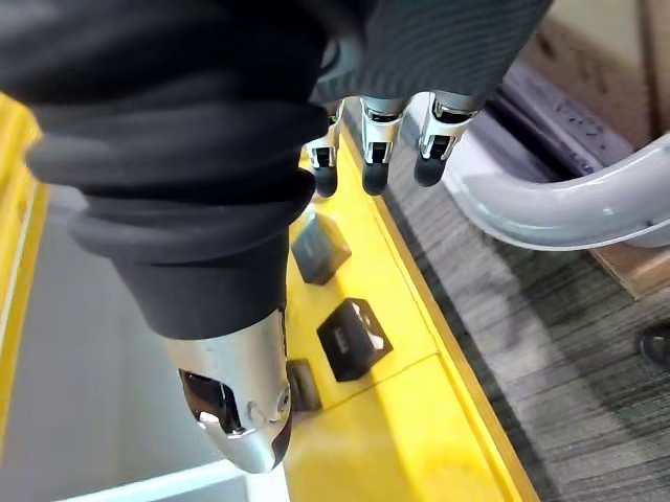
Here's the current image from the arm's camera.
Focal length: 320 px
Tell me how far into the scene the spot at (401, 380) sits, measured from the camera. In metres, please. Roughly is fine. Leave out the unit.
0.48
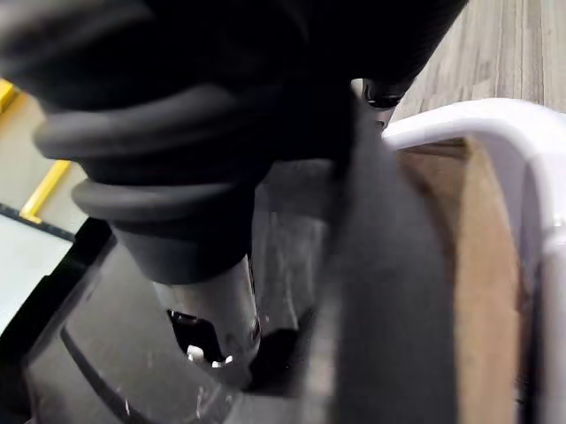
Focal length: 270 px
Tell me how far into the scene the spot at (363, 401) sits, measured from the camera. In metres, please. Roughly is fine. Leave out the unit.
0.10
